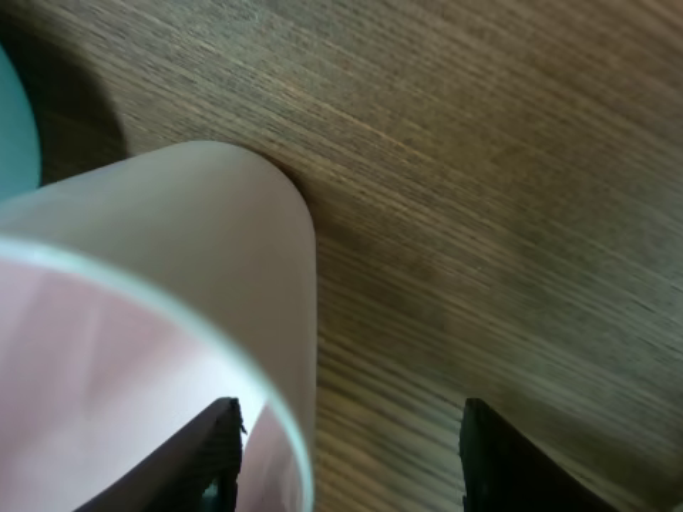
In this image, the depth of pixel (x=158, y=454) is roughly 70 millimetres.
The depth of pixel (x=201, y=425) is 80 millimetres.
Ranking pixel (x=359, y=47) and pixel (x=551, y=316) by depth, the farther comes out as pixel (x=551, y=316).
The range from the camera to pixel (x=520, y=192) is 132 millimetres.
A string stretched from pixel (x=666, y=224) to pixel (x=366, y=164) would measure 88 millimetres.
